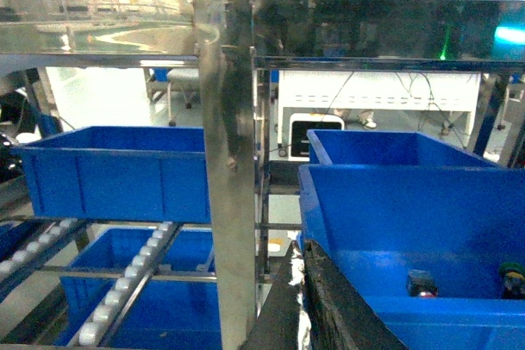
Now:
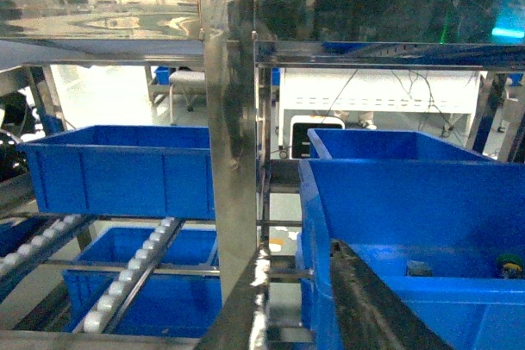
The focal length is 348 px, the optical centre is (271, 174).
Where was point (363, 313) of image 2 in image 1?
on the gripper
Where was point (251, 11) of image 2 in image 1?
[248, 25]
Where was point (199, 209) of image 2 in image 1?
[197, 213]
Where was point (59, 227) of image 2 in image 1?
[55, 231]
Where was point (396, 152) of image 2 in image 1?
[397, 153]
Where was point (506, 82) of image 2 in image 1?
[508, 80]
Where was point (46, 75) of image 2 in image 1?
[42, 75]
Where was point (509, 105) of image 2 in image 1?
[511, 105]
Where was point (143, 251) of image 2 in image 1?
[140, 257]
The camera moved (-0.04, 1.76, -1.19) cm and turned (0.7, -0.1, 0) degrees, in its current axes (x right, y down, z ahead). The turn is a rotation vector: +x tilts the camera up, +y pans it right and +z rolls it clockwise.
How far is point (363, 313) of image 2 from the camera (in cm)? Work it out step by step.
Same point in image 1: it moves with the camera, so can't triangulate
Depth by eye ≈ 7.7 cm
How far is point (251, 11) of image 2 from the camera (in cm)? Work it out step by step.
Same point in image 1: (248, 25)
Lens distortion: small
With the camera's turn undone = (248, 25) rotated by (-0.7, 0.1, 0) degrees = (249, 30)
Shift in y = 30 - 11 = 19 px
Pixels from centre = 30 - 174 = -144 px
Depth = (focal length * move down - pixels from centre * move ahead) / shift = (348 * 1.76 - (-144) * (-1.19)) / 19 = (612.48 - 171.36) / 19 = 441.12 / 19 = 23.2 cm
